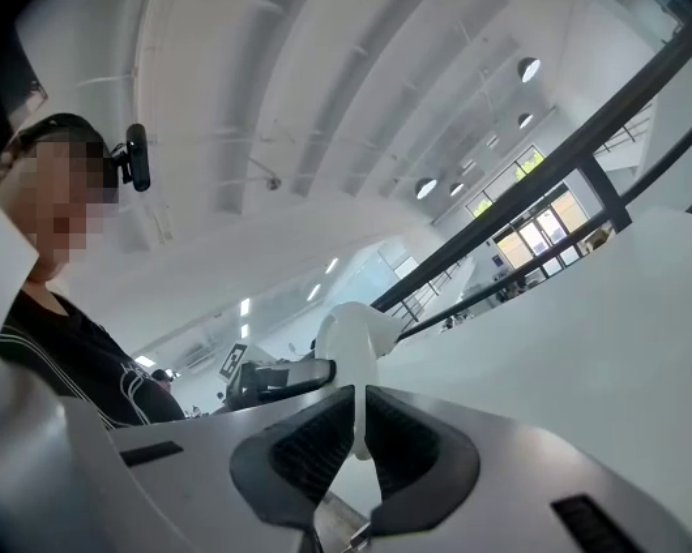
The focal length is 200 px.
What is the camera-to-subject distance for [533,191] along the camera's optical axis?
0.485 meters

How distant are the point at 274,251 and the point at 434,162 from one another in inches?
266.14

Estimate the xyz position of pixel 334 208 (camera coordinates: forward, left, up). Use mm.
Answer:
(5870, 348, 2078)

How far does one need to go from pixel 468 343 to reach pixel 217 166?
4225 mm

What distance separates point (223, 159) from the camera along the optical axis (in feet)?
9.742

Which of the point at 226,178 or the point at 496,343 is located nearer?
the point at 496,343

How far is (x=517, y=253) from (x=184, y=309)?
10.228 meters

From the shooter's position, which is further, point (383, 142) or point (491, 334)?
point (383, 142)

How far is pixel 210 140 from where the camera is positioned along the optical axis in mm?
2534

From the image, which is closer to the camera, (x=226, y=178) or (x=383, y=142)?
(x=226, y=178)

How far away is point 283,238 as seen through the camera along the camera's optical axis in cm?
468.7

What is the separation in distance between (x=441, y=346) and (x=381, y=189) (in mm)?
7258

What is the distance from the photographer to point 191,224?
336.8 centimetres

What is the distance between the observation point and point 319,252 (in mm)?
5183

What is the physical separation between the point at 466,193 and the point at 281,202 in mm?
7307

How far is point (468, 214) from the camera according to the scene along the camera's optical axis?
7646mm

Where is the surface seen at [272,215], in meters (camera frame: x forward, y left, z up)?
(4.613, 1.785, 1.481)

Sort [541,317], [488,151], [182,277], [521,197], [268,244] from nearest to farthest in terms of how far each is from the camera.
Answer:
[541,317] → [521,197] → [182,277] → [268,244] → [488,151]

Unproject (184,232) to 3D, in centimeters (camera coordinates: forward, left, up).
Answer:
(334.3, 319.2, 92.2)

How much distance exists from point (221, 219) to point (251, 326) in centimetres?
431.9

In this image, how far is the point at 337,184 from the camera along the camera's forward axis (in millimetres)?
5724

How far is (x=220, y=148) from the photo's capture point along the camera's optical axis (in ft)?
9.040

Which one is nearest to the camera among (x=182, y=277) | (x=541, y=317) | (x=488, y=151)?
(x=541, y=317)
